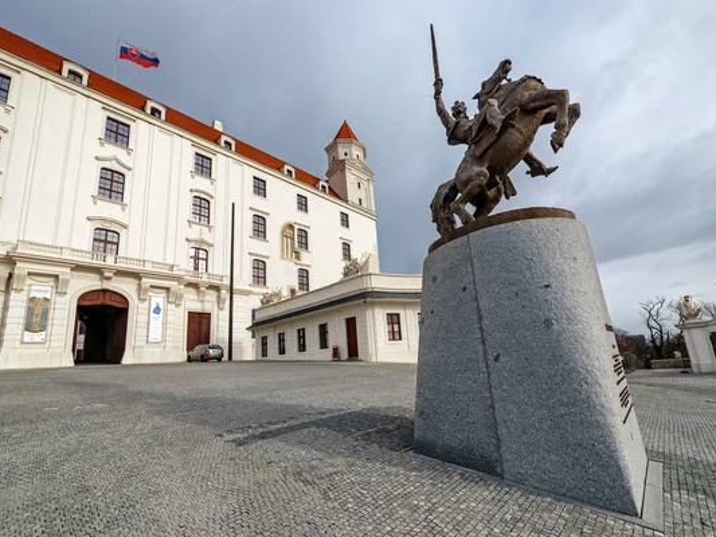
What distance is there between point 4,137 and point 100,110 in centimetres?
615

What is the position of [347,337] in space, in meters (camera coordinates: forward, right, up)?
(19.96, -0.63, -4.07)

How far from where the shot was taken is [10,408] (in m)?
4.54

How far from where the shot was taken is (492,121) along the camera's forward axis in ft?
11.4

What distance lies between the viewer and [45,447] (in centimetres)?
284

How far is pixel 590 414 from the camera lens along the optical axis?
6.74 ft

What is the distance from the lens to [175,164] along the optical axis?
2818 cm

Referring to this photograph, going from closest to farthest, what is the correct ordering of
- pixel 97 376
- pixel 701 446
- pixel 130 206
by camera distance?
1. pixel 701 446
2. pixel 97 376
3. pixel 130 206

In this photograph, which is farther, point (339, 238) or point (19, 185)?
point (339, 238)

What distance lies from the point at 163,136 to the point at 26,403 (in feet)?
94.8

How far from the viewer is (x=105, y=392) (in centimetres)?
613

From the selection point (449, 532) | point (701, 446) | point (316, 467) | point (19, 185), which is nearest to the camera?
point (449, 532)

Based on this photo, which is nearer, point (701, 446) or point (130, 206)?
point (701, 446)

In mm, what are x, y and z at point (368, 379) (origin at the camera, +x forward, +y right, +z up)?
(8215, 260, -2680)

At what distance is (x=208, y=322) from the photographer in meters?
26.1

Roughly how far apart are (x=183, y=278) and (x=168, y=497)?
82.3 ft

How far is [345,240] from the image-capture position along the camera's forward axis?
135 ft

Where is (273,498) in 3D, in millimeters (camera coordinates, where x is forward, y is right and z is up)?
(1929, -482, -1313)

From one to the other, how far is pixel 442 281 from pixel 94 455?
316cm

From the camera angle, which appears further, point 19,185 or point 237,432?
point 19,185

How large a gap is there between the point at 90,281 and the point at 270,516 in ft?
82.2

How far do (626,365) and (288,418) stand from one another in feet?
85.0

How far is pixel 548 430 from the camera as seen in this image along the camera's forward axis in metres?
2.14
